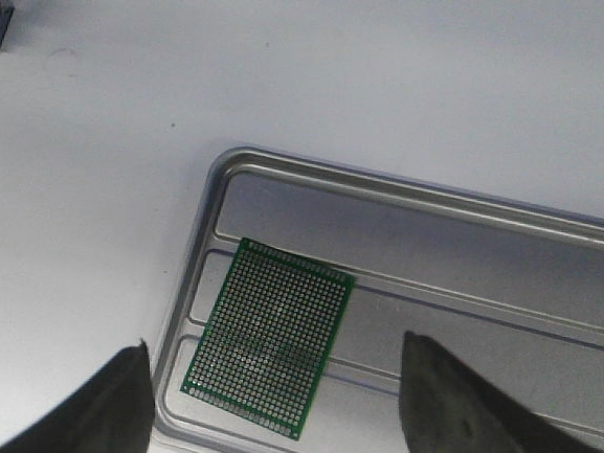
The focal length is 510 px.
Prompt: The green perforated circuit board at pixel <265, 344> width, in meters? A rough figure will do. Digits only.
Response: 0.06

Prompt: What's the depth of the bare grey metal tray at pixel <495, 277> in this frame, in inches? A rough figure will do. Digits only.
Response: 10

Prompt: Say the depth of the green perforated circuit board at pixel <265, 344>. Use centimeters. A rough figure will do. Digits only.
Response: 25

